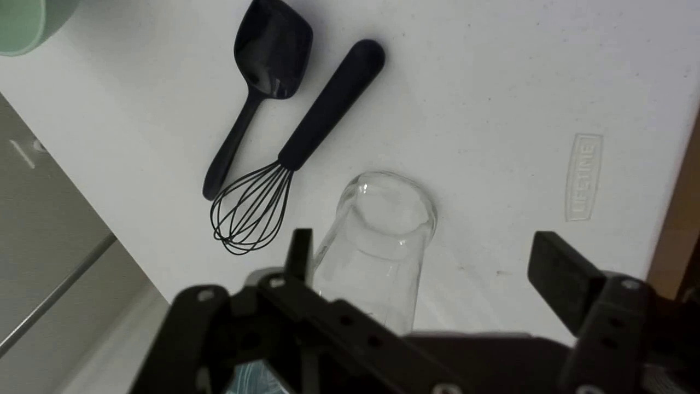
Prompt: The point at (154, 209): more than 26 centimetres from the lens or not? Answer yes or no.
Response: yes

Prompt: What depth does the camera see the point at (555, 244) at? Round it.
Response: around 14 centimetres

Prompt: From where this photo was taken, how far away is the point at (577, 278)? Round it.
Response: around 13 centimetres

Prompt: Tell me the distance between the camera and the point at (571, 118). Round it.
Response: around 26 centimetres

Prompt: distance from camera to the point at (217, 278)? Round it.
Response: around 53 centimetres

